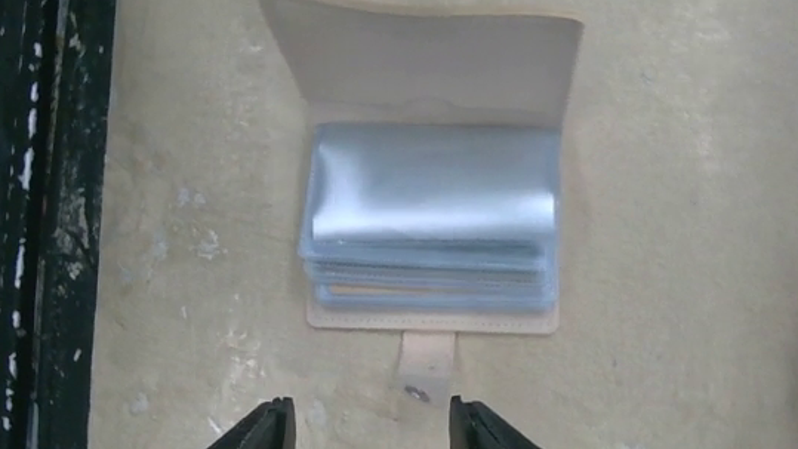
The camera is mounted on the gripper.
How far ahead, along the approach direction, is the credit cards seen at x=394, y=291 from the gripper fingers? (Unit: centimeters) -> I'd say 10.5 centimeters.
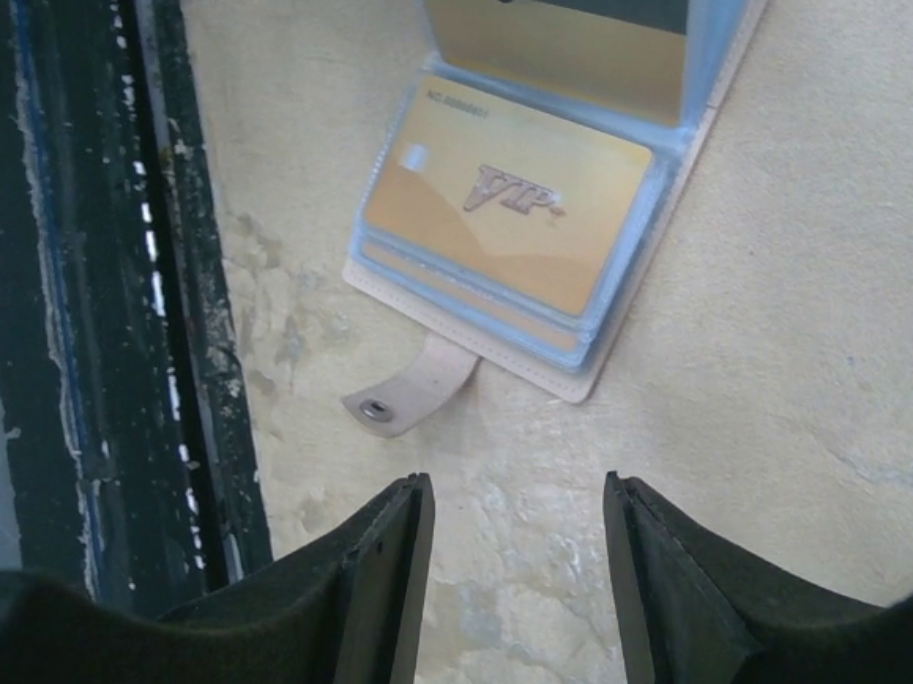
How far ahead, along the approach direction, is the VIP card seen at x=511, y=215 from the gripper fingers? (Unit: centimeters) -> I'd say 10.3 centimeters.
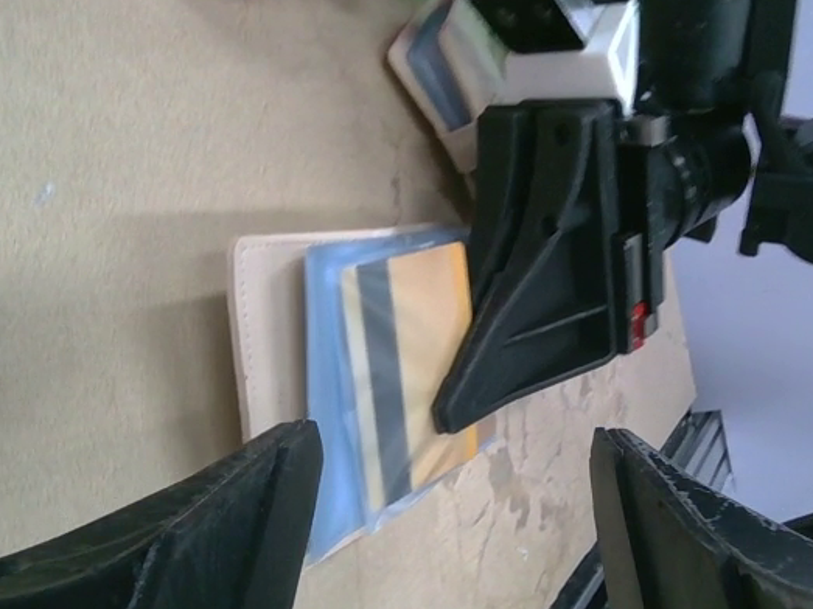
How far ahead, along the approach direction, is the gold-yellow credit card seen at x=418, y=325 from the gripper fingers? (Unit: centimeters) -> I'd say 7.2 centimeters.
